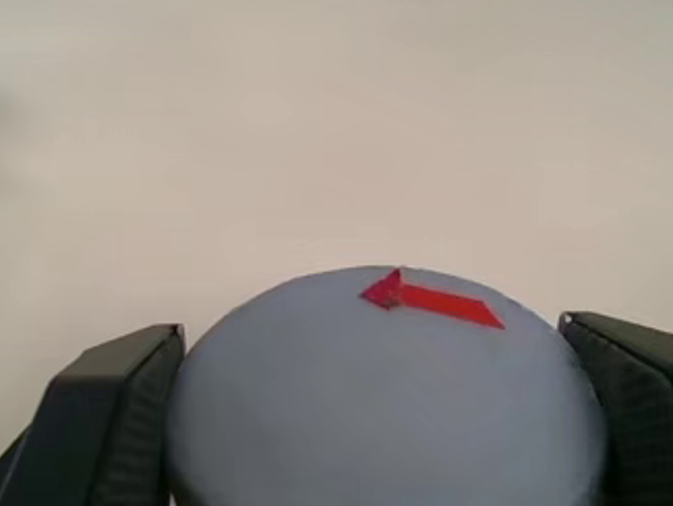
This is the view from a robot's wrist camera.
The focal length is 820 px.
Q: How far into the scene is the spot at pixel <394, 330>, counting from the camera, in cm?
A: The camera is 9.0 cm from the spot at pixel <394, 330>.
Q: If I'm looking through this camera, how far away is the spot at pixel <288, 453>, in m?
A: Estimated at 0.077 m.
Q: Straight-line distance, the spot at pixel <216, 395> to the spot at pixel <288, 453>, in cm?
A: About 1.2 cm.
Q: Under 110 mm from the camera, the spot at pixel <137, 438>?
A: Yes
